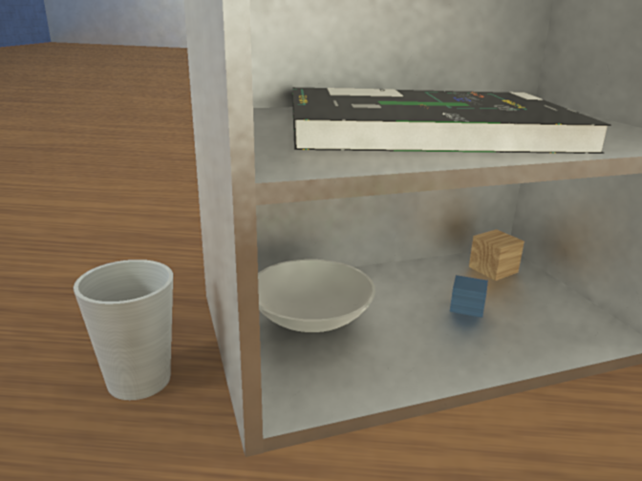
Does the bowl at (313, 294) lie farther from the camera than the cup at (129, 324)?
yep
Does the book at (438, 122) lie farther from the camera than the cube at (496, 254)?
nope
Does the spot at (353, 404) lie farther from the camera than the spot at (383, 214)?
nope
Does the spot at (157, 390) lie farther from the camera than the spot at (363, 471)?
yep
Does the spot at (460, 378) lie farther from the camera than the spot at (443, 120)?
yep
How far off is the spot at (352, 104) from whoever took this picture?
42.8 cm
